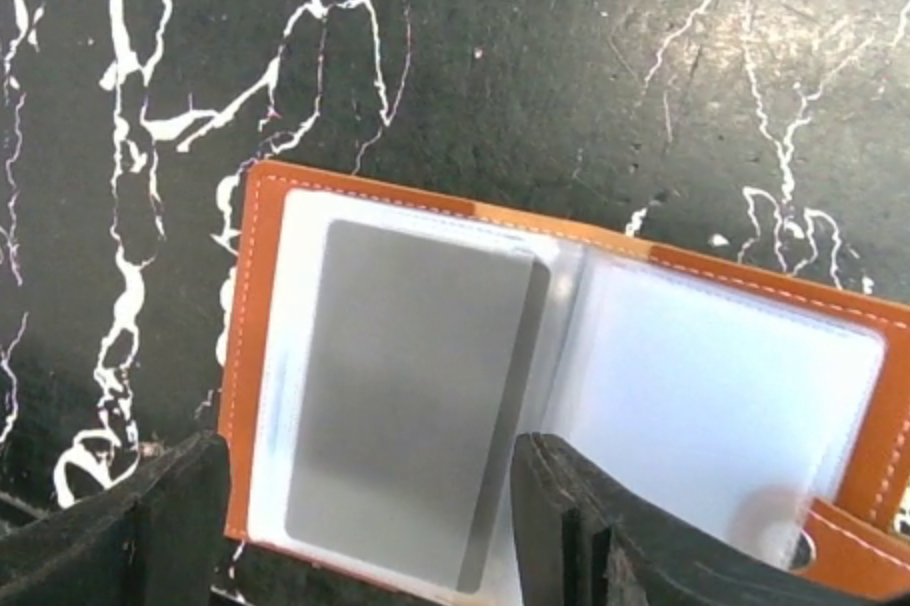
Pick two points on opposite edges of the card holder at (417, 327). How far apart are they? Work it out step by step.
Actual size ≈ 15.5 cm
Edge pixels: (230, 347), (888, 514)
Apparent size = √((888 - 230)² + (514 - 347)²) = 679 px
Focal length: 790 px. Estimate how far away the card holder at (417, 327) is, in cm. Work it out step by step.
Distance = focal length · actual size / apparent size = 790 · 15.5 / 679 = 18.0 cm
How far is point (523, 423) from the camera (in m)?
0.183
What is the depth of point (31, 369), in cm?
23.7
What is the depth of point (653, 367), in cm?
15.8
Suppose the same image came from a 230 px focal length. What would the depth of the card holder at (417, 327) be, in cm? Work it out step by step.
Distance = focal length · actual size / apparent size = 230 · 15.5 / 679 = 5.3 cm
